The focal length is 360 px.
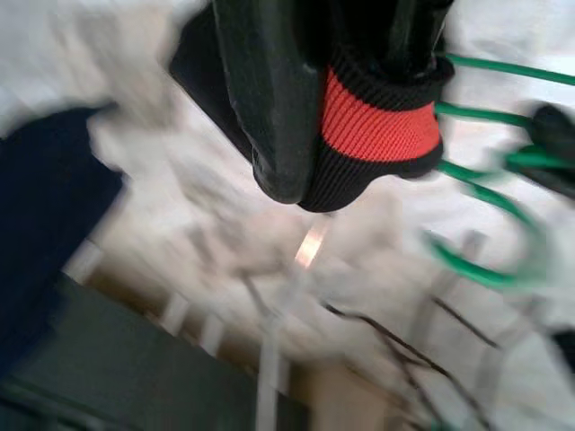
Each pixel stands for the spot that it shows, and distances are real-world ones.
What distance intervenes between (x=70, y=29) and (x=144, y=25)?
0.19 m

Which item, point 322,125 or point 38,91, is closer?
point 322,125

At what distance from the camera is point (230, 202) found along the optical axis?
1096 millimetres

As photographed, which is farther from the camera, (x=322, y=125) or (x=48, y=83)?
(x=48, y=83)

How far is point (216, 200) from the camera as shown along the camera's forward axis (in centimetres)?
110.2

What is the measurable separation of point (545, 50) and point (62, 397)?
56.14 inches

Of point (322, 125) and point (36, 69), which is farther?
point (36, 69)

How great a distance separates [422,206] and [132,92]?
0.84m

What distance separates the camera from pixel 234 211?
112.0 cm

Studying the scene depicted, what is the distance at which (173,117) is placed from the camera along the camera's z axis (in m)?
0.94

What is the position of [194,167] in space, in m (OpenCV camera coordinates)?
(-0.265, -0.158, 1.030)

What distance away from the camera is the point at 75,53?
34.43 inches

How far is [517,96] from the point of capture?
809mm

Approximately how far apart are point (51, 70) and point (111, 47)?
19.2cm

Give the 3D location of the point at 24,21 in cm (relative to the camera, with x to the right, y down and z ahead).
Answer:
(-62.1, -47.9, 84.7)

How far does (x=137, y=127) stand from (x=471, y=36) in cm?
83.9

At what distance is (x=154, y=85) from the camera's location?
894 mm

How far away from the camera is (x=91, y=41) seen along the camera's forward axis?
2.801ft

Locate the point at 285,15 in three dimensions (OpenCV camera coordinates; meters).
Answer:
(0.000, -0.043, 0.075)

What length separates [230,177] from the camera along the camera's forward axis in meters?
1.03
